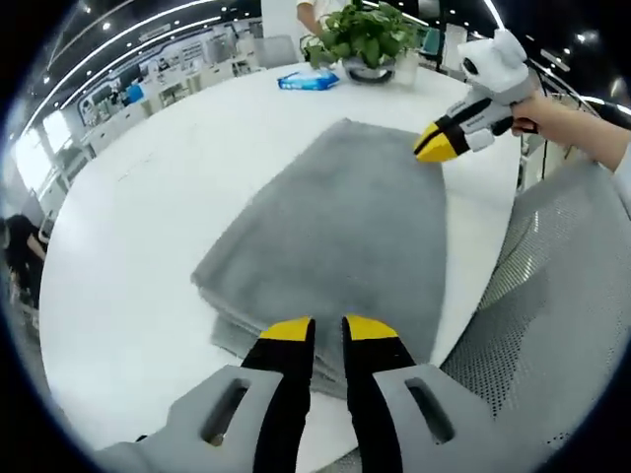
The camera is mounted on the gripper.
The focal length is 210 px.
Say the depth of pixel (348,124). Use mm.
The estimated depth of pixel (348,124) from the camera is 300 millimetres.
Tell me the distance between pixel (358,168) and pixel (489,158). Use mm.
Pixel (358,168) and pixel (489,158) sit about 310 millimetres from each other.
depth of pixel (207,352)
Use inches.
In camera coordinates, pixel (207,352) has a depth of 5.1 inches.
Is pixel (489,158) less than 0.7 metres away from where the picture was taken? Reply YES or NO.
YES.
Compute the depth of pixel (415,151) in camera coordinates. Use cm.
In camera coordinates, pixel (415,151) has a depth of 23.0 centimetres.
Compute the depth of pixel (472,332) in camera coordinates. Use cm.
The z-distance from the camera to pixel (472,332) is 12.9 centimetres.
